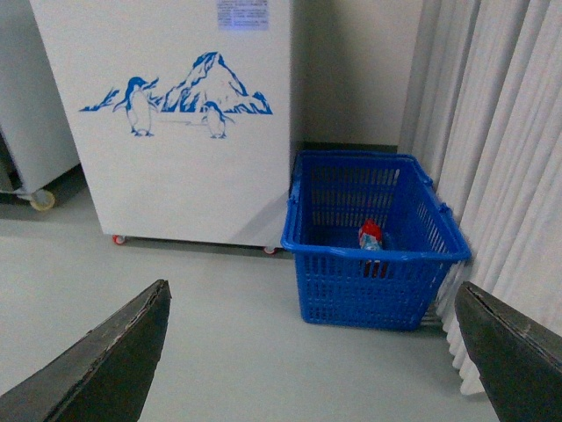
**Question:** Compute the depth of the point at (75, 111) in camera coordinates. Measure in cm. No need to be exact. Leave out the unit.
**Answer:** 79

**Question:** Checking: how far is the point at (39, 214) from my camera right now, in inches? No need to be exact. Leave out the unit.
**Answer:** 45

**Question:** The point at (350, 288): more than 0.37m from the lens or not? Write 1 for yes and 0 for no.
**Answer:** 1

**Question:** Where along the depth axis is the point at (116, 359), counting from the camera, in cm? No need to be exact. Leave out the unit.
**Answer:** 7

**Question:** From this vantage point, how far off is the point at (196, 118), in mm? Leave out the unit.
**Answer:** 767

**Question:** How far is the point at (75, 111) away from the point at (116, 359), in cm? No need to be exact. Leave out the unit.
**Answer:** 88

